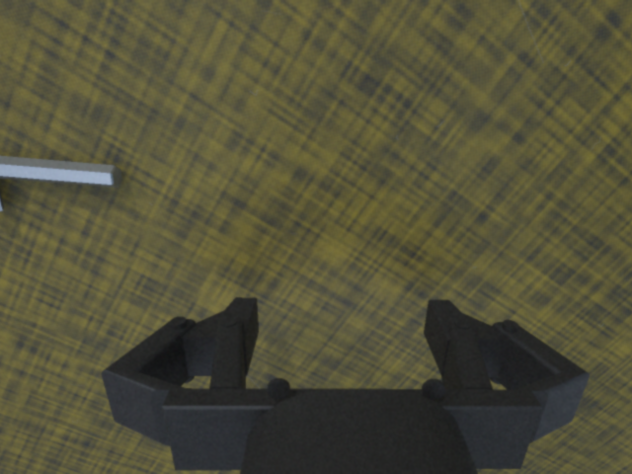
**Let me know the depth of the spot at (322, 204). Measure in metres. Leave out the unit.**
0.131

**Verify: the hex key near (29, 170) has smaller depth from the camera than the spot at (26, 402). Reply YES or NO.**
YES.

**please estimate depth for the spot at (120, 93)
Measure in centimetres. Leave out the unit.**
11.7

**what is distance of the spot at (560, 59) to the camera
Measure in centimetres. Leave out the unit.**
11.2

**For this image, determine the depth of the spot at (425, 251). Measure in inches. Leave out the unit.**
5.4

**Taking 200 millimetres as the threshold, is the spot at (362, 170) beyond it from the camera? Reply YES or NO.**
NO.

